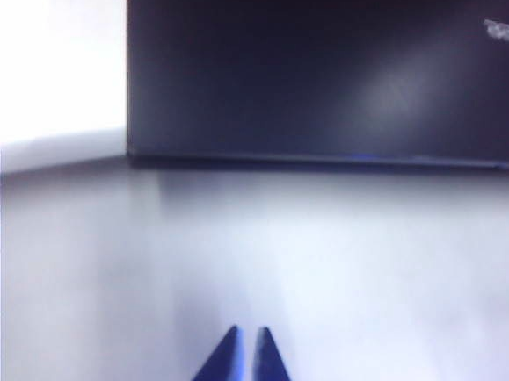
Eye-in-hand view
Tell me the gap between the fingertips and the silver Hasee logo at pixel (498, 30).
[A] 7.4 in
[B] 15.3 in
[A] 7.4 in
